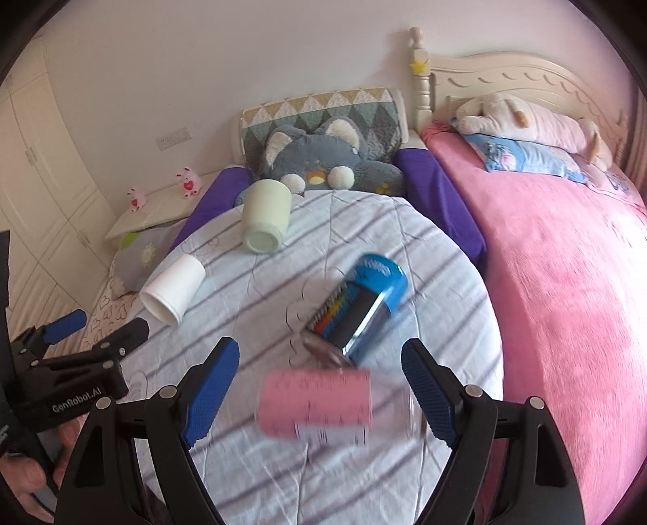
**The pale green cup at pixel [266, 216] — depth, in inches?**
13.5 in

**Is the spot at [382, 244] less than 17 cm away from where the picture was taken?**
No

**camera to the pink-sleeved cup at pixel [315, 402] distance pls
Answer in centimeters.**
16.8 cm

